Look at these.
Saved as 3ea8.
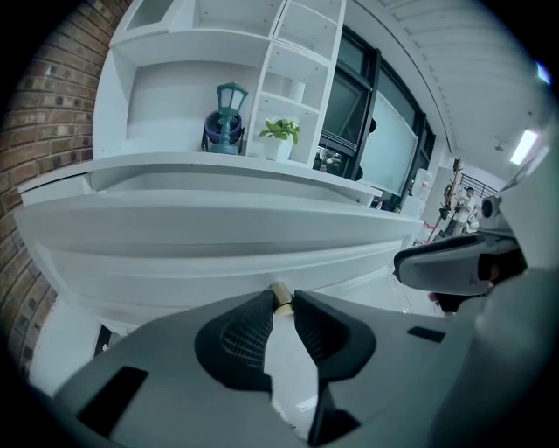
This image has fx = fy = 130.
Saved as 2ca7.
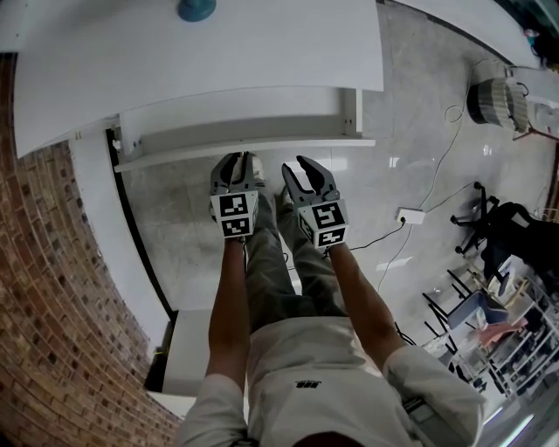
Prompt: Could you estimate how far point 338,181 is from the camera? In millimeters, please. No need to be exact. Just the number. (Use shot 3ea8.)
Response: 227

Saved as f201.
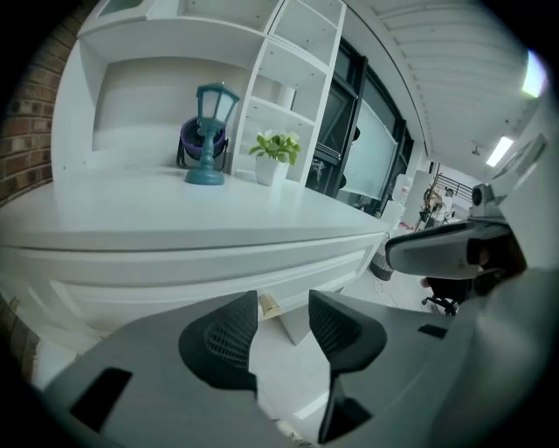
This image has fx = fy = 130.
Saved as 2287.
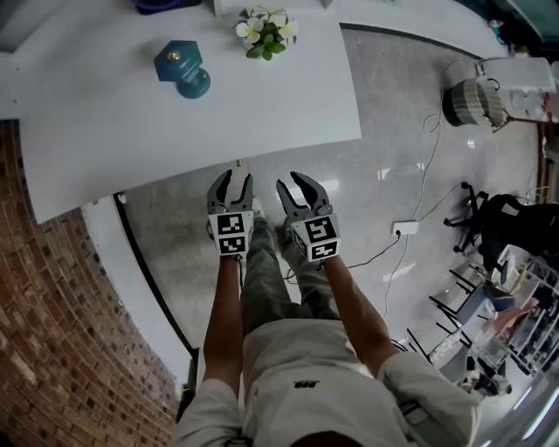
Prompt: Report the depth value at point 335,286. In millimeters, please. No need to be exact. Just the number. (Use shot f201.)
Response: 239

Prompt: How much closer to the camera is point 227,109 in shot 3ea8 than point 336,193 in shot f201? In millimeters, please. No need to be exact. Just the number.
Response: 1280

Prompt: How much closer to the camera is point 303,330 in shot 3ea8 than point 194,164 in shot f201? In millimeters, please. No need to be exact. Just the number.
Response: 335

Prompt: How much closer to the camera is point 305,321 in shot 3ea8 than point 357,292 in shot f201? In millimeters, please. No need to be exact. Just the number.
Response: 941

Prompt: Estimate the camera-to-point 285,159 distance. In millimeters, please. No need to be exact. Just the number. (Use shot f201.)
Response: 299

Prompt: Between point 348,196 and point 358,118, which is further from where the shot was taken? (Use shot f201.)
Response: point 348,196

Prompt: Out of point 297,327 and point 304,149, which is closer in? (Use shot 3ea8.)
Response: point 297,327

